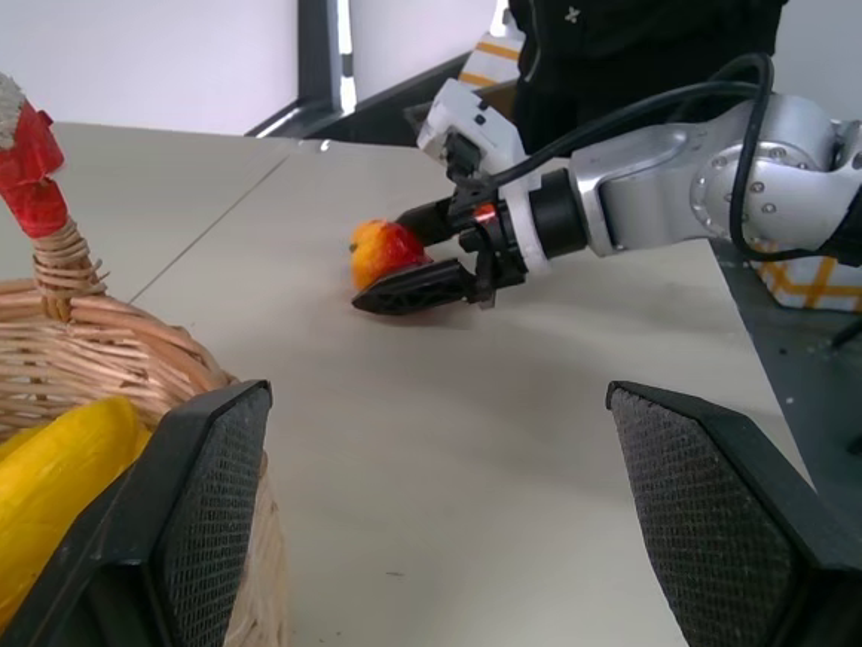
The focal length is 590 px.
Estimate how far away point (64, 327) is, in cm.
19.7
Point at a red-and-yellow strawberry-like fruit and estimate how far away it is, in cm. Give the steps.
Pixel: (384, 249)
Opposite edges: (351, 261), (413, 235)
Size in the image = sqrt((413 - 351)**2 + (261 - 235)**2) = 67 px
Physical size ~ 4.1 cm
Distance = focal length * physical size / size in the image = 590 * 4.1 / 67 = 36.1 cm
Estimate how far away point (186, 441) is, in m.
0.074
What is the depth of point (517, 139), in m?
0.314
